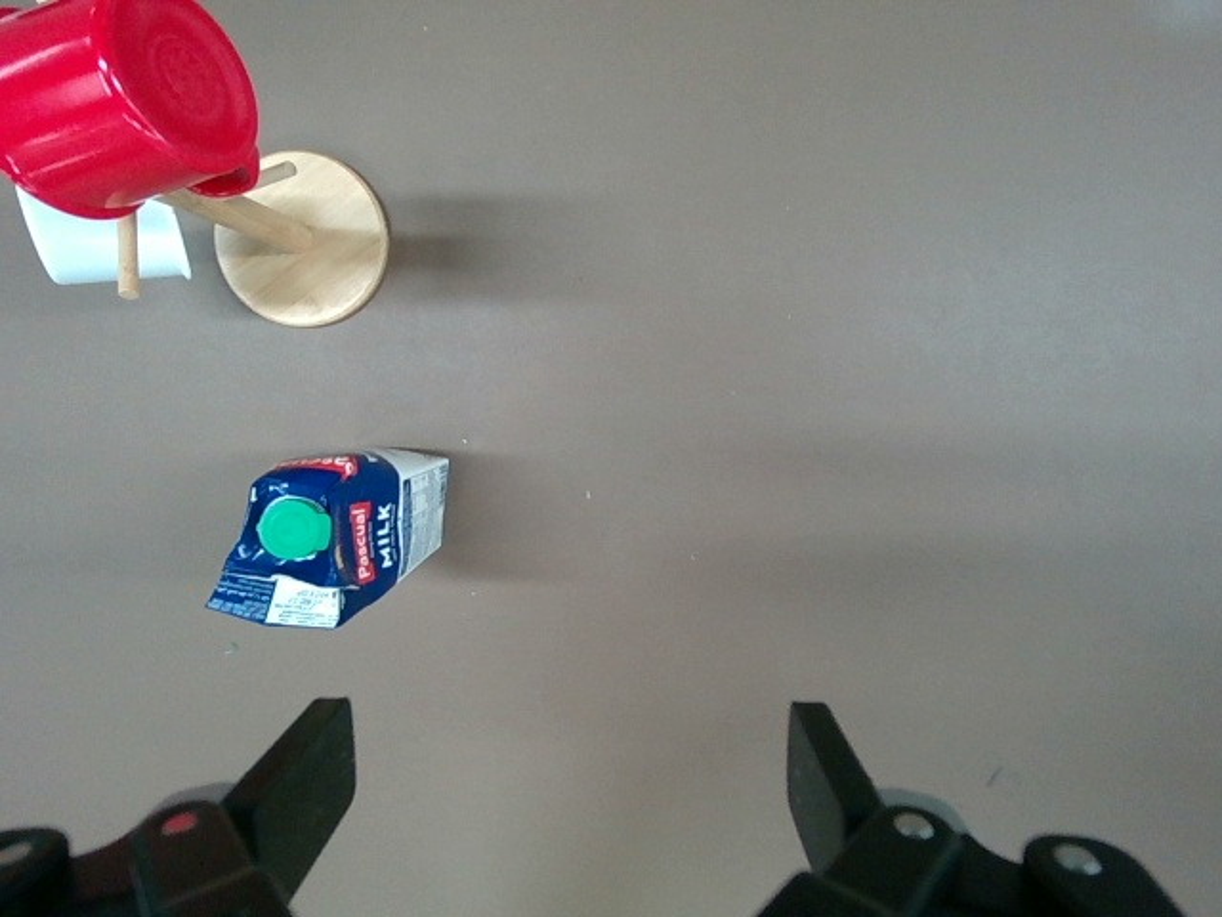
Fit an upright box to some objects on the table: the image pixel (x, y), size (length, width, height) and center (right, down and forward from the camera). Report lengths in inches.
1. blue milk carton: [323, 539], [3.3, 3.0, 7.9], [-6.2, 1.3, 18.6] in

